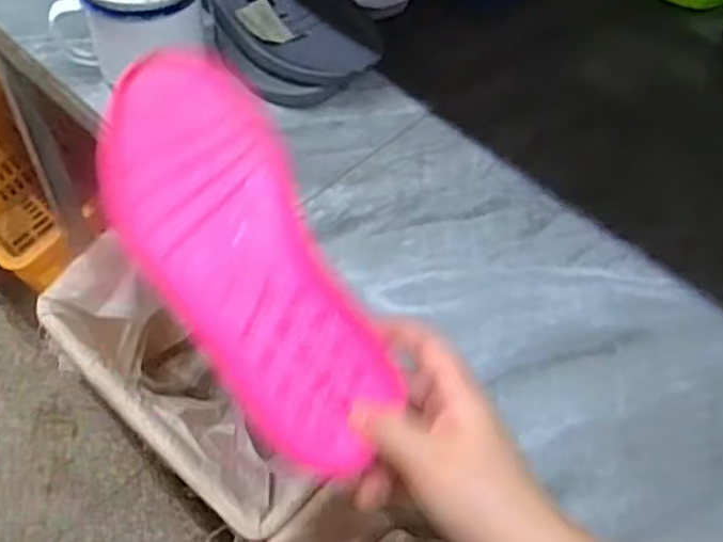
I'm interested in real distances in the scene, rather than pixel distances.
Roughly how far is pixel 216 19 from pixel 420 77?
20.6 cm

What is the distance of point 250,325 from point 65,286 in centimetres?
74.8

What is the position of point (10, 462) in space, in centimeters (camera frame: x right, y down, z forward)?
(-67.0, 36.6, 145.1)

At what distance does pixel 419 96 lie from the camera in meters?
0.740

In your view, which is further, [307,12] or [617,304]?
[307,12]

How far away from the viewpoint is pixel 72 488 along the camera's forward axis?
1.427 metres

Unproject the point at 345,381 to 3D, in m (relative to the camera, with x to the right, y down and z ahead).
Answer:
(-0.008, 0.058, 0.401)

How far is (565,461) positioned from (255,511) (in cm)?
50.0

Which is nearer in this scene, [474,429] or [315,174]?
[474,429]

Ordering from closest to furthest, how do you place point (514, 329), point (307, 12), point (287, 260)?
point (287, 260)
point (514, 329)
point (307, 12)

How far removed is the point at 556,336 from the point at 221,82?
320 mm

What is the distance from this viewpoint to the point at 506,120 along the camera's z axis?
2.452 feet

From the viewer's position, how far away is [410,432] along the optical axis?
0.374m

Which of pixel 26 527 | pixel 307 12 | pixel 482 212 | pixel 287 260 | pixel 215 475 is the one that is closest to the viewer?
pixel 287 260

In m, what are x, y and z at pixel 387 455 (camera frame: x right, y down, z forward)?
(0.012, 0.090, 0.375)

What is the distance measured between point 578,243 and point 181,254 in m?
0.368

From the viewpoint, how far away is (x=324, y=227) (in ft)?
2.074

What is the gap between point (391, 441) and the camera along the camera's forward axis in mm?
375

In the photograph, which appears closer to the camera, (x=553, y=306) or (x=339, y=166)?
(x=553, y=306)

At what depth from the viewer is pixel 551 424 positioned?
0.551m

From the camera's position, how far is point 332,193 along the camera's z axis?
2.147ft

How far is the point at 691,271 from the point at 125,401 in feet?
2.290

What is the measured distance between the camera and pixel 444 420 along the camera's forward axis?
38.0cm
